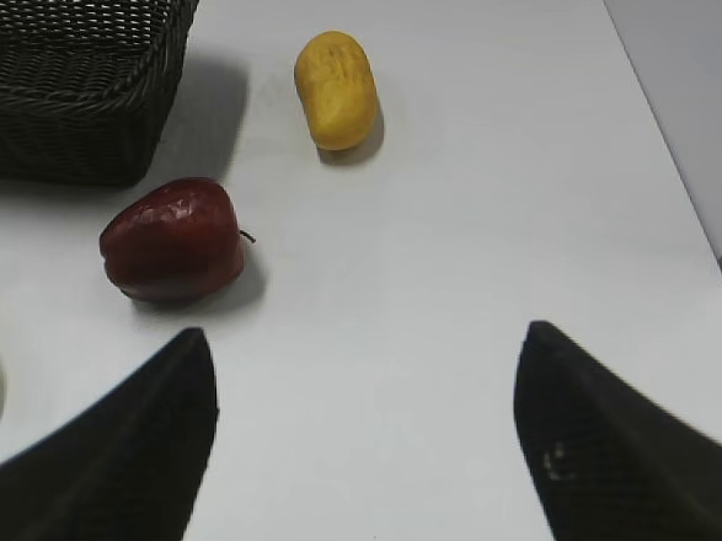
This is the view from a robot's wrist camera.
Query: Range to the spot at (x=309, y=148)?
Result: Approximately 0.465 meters.
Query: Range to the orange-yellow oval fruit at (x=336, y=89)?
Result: Approximately 0.437 meters.
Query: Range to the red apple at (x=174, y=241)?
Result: Approximately 0.337 meters.
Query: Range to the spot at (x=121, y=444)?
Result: Approximately 0.080 meters.
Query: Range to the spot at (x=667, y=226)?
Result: Approximately 0.429 meters.
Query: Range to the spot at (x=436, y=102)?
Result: Approximately 0.499 meters.
